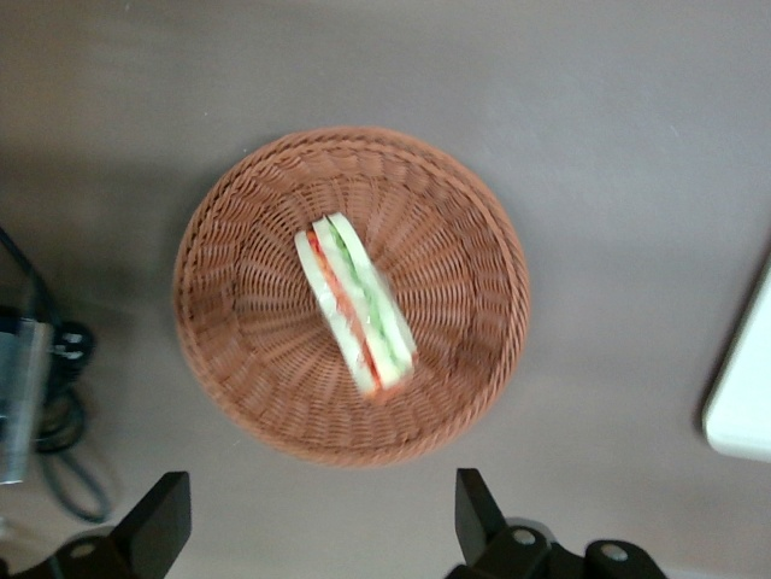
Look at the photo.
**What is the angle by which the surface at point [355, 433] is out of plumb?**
~43 degrees

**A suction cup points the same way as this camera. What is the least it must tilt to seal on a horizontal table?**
~15 degrees

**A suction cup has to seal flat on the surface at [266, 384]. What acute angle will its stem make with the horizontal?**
~39 degrees

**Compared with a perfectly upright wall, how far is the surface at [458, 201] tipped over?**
~35 degrees

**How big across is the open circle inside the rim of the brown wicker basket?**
~27.3 cm

